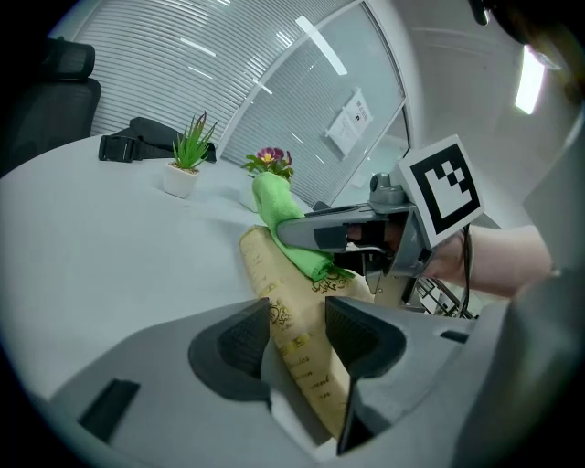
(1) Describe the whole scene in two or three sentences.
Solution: A handheld gripper with a black-and-white square marker holds a green cloth over a white table, while another gripper's dark jaws are in the foreground around a long, tan, patterned item. Two small potted plants and a black strap with a buckle sit further back on the table. Behind it are a black chair, window blinds and a glass panel with papers on it.
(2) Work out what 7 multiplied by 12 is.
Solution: 7 multiplied by 12 is 84.
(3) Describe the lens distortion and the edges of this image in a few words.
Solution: Strong fisheye distortion with dark corners.
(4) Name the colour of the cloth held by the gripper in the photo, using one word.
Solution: Green
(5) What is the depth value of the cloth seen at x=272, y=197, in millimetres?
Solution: 150 mm
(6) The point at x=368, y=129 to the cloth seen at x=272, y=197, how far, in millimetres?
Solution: 1381 mm
